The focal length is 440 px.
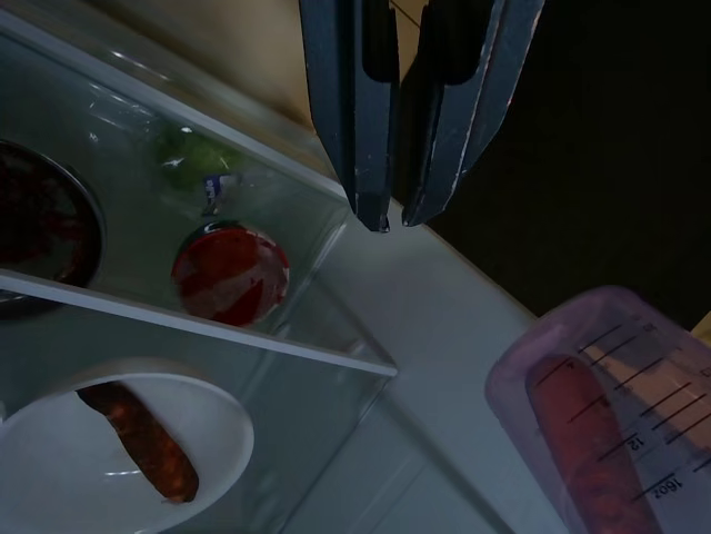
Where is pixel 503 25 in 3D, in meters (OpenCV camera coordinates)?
(0.022, -0.037, 0.065)

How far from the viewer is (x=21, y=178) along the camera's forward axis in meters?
0.374

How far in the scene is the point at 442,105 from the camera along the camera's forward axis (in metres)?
0.073

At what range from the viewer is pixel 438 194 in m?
0.089

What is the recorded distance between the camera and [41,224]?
1.298 ft

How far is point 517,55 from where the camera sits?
0.068 meters

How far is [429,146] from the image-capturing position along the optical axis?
3.13 inches

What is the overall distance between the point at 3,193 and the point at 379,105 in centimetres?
43.2

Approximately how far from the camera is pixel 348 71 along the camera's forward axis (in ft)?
0.227

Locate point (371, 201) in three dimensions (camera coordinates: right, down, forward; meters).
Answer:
(0.003, -0.015, 0.089)

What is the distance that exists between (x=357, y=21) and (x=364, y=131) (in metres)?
0.017

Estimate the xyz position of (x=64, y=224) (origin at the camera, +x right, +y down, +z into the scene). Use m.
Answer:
(-0.268, -0.046, 0.401)

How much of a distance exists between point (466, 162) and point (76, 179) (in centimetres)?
41.0

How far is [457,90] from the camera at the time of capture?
0.070 m

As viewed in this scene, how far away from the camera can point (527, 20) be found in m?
0.065

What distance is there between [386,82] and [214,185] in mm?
491
